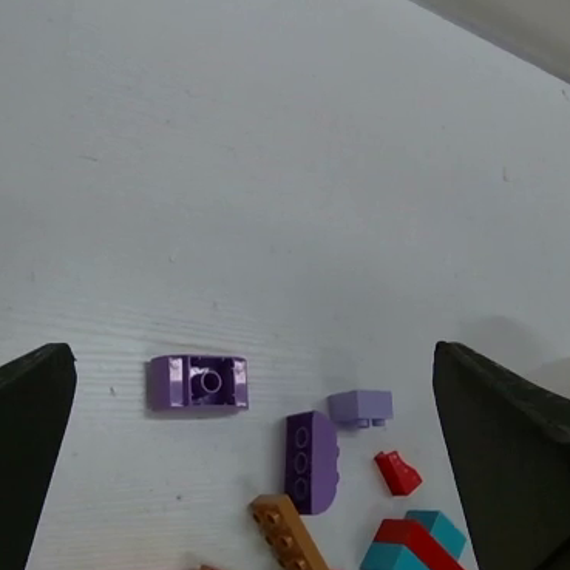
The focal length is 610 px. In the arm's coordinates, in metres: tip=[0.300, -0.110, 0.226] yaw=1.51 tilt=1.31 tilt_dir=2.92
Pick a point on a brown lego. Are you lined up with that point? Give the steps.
Brown lego: pixel (274, 512)
Going straight down, the gripper lands at: (47, 448)
Offset right in the picture ~ 0.128 m
Offset up in the picture ~ -0.031 m
Picture right, in the arm's axes = (cos(yaw), sin(yaw)) = (cos(1.51), sin(1.51)) = (0.061, 0.998)
Picture up, in the arm's axes = (-sin(yaw), cos(yaw)) = (-0.998, 0.061)
Move = offset right * picture right + offset up * picture up = 0.128 * (0.061, 0.998) + (-0.031) * (-0.998, 0.061) = (0.039, 0.126) m
Target = tip + move = (0.300, -0.110) + (0.039, 0.126) = (0.339, 0.016) m
Distance to move = sqrt(0.039**2 + 0.126**2) = 0.132 m
Lined up (within 0.02 m)? 0.132 >= 0.02, so no
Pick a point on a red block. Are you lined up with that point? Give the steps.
Red block: pixel (400, 532)
Going straight down, the gripper lands at: (47, 448)
Offset right in the picture ~ 0.230 m
Offset up in the picture ~ -0.043 m
Picture right, in the arm's axes = (cos(yaw), sin(yaw)) = (cos(1.51), sin(1.51)) = (0.061, 0.998)
Picture up, in the arm's axes = (-sin(yaw), cos(yaw)) = (-0.998, 0.061)
Move = offset right * picture right + offset up * picture up = 0.230 * (0.061, 0.998) + (-0.043) * (-0.998, 0.061) = (0.057, 0.227) m
Target = tip + move = (0.300, -0.110) + (0.057, 0.227) = (0.357, 0.117) m
Distance to move = sqrt(0.057**2 + 0.227**2) = 0.234 m
Lined up (within 0.02 m)? 0.234 >= 0.02, so no
